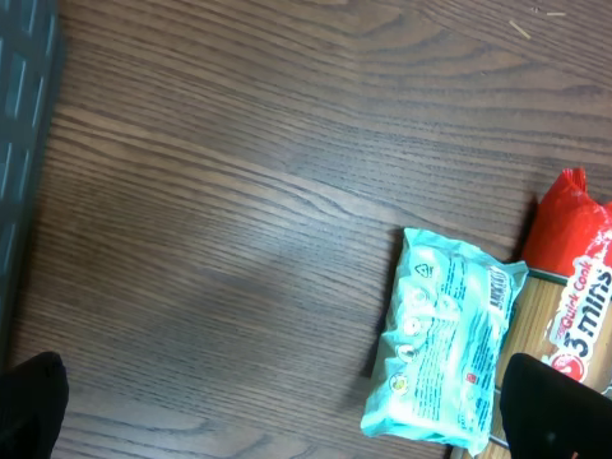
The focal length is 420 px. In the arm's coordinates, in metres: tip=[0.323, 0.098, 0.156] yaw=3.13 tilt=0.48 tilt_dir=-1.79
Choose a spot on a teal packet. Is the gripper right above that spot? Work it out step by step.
Teal packet: at (457, 288)
Spot straight below the gripper: (248, 286)
Offset right in the picture ≈ 0.125 m
Offset up in the picture ≈ 0.001 m
Picture right, in the arm's axes = (cos(yaw), sin(yaw)) = (cos(3.13), sin(3.13)) = (-1.000, 0.012)
Picture up, in the arm's axes = (-sin(yaw), cos(yaw)) = (-0.012, -1.000)
Move = offset right × picture right + offset up × picture up = 0.125 × (-1.000, 0.012) + 0.001 × (-0.012, -1.000) = (-0.125, 0.001) m
New position = tip + move = (0.323, 0.098) + (-0.125, 0.001) = (0.198, 0.099) m
Length of the move = √((-0.125)² + 0.001²) = 0.125 m
Lined up (within 0.02 m)? 0.125 ≥ 0.02, so no
